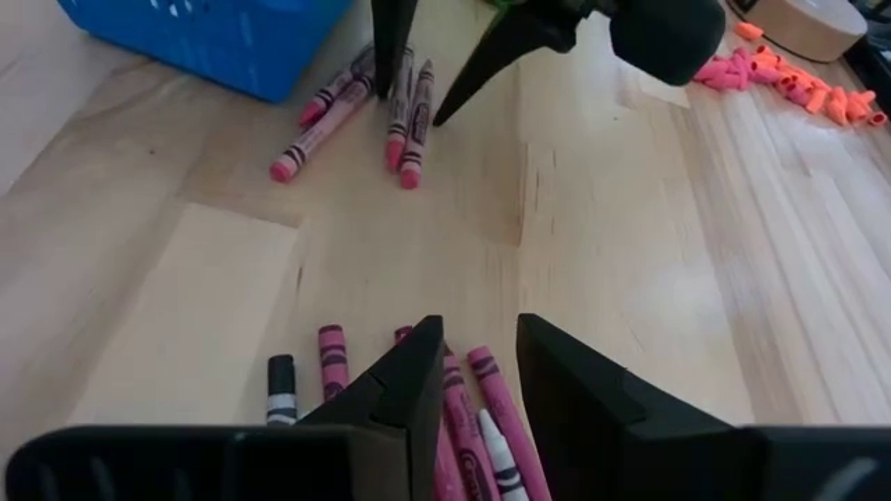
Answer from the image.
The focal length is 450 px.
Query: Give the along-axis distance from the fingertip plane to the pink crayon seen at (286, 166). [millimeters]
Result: 82 mm more.
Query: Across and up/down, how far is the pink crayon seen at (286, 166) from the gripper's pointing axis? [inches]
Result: Move 3 in to the left and 1 in up.
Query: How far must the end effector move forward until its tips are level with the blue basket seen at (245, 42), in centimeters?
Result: About 10 cm along the axis.
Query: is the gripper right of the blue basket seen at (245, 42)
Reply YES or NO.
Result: YES
